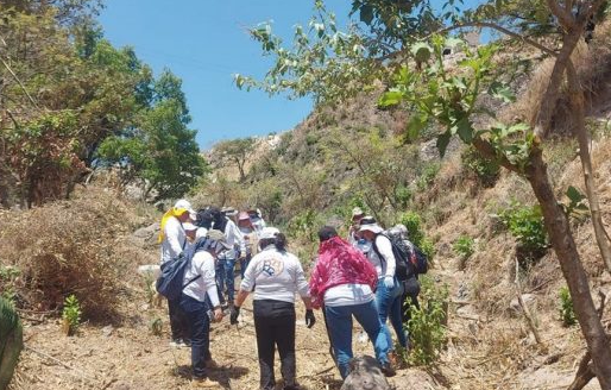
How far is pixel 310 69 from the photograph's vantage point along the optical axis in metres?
4.67

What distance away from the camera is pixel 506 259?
28.9 ft

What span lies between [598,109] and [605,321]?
6.59 metres

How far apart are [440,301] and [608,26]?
7.72 metres

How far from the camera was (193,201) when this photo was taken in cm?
3005

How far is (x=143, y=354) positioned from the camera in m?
6.60

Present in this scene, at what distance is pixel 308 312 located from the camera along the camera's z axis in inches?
220

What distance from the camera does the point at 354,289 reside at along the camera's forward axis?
5368mm

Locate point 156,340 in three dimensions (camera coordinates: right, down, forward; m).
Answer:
(-1.89, 1.84, 7.21)

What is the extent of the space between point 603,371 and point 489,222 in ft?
23.0

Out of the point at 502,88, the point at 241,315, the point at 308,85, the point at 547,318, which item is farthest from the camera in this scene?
the point at 241,315

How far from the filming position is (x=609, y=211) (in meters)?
8.08

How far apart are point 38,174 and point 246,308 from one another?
4.47 m

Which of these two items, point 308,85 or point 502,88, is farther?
point 308,85

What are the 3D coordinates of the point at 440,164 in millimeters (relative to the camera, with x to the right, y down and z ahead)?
(3706, -835, 15843)

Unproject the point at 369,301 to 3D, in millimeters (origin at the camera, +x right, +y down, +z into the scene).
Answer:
(596, 1000, 5408)

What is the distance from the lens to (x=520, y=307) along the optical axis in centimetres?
757

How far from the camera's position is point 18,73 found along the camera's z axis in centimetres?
946

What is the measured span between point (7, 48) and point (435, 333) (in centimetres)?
767

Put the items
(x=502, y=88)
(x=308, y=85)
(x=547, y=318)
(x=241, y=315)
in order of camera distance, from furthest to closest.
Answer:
(x=241, y=315) > (x=547, y=318) > (x=308, y=85) > (x=502, y=88)

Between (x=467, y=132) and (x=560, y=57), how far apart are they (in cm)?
112

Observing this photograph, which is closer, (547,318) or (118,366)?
(118,366)

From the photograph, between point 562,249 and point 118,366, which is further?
point 118,366
